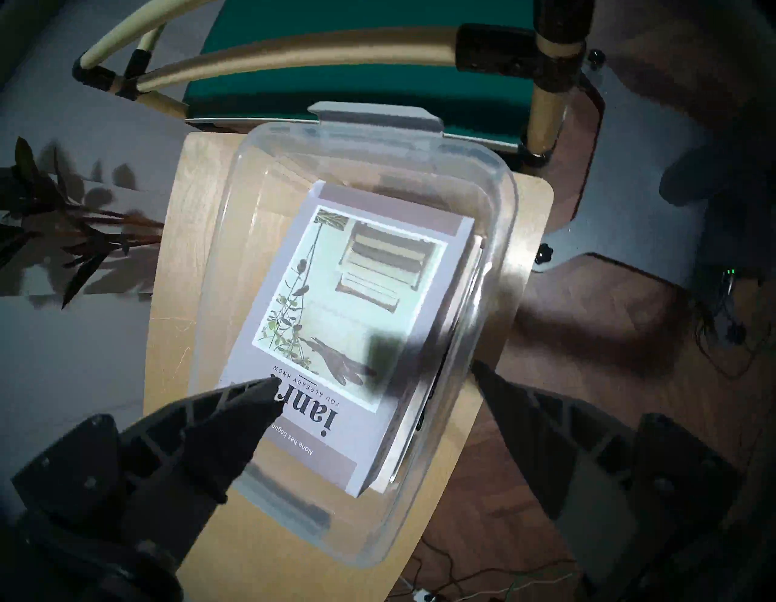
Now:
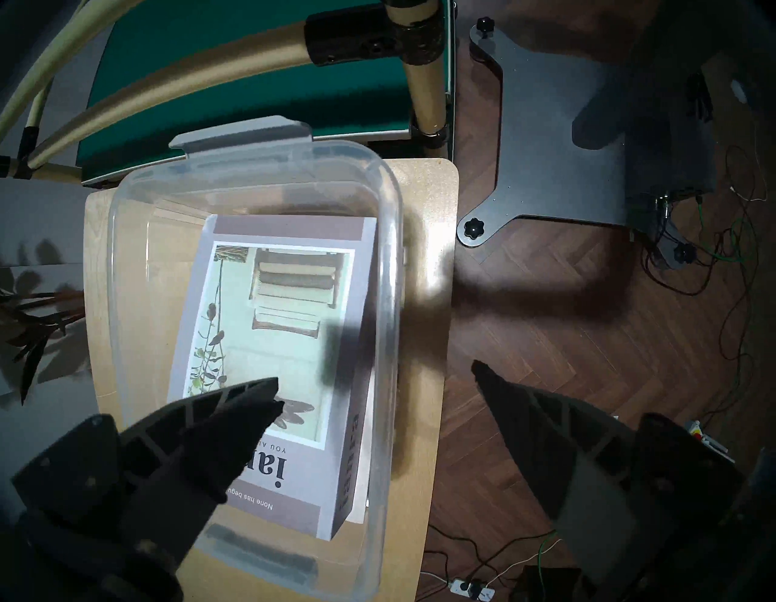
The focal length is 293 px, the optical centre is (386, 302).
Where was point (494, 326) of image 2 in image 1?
[534, 356]
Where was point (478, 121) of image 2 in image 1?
[569, 149]
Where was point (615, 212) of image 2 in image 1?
[682, 274]
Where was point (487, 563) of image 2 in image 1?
[456, 582]
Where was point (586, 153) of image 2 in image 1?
[668, 208]
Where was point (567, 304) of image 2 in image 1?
[613, 353]
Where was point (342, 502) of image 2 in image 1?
[375, 466]
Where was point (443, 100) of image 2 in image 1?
[557, 127]
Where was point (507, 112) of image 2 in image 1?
[600, 148]
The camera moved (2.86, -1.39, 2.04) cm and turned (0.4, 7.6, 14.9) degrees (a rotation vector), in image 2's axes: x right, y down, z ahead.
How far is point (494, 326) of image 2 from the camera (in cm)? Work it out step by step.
Same point in image 1: (534, 356)
Lens distortion: small
With the camera's turn undone = (534, 356) rotated by (-0.4, -7.6, -14.9) degrees = (497, 322)
Disparity in y = 322 − 326 = -4 px, too small to triangulate
Depth by eye ≈ 105.1 cm
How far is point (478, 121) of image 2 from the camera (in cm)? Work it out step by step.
Same point in image 1: (569, 149)
Lens distortion: too large to triangulate
Depth by eye ≈ 98.4 cm
